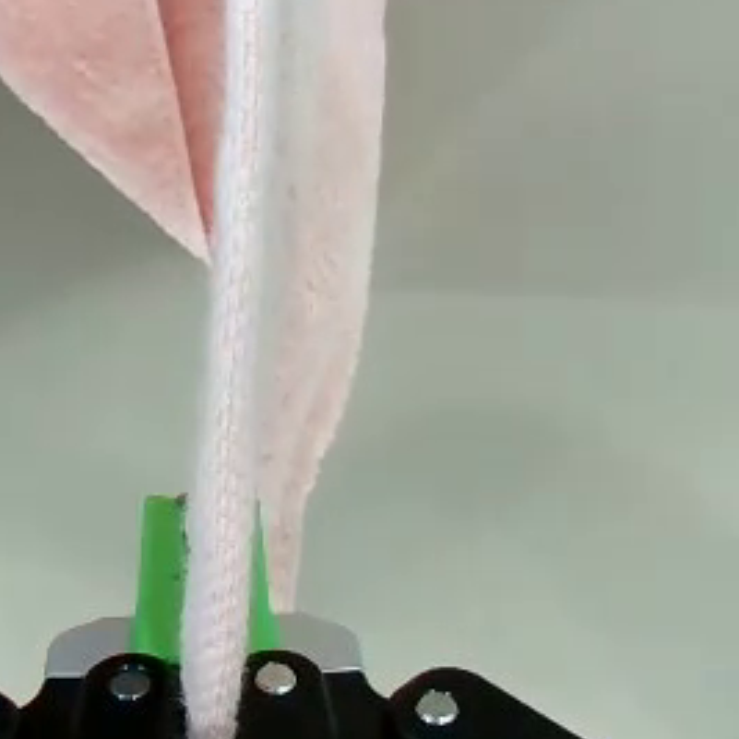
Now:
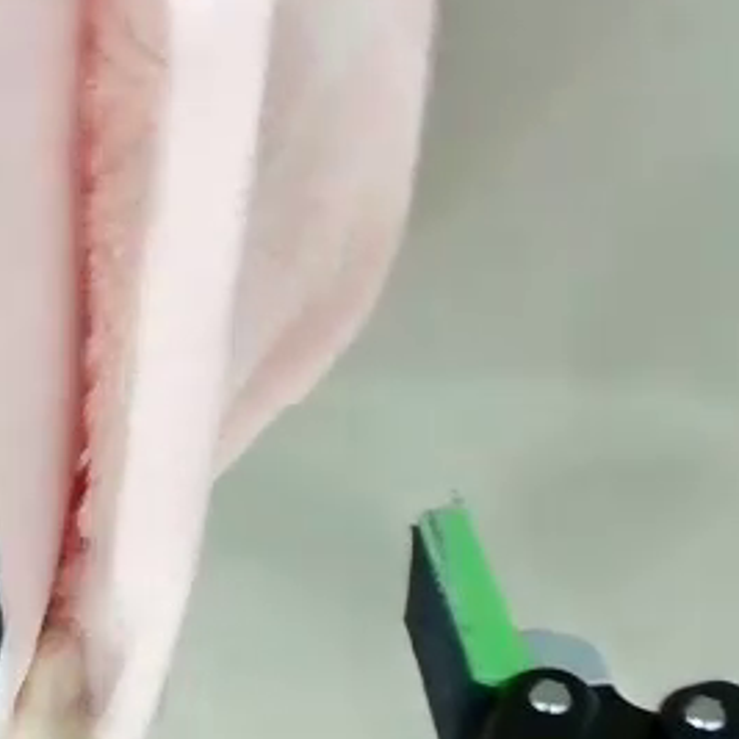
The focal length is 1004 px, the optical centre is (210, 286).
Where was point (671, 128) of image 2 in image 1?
[563, 90]
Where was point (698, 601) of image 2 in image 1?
[607, 596]
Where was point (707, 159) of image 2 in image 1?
[604, 123]
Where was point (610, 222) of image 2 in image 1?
[497, 196]
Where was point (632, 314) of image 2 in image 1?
[524, 295]
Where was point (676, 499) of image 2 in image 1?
[579, 491]
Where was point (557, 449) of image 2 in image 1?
[447, 445]
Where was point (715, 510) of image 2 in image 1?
[622, 500]
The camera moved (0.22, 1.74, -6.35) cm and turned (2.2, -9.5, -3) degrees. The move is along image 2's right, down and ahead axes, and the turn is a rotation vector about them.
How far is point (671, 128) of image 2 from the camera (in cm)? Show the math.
In image 1: (563, 90)
Lens distortion: too large to triangulate
Depth ≈ 47.2 cm
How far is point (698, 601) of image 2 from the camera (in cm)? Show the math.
In image 1: (607, 596)
Lens distortion: too large to triangulate
Depth ≈ 51.0 cm
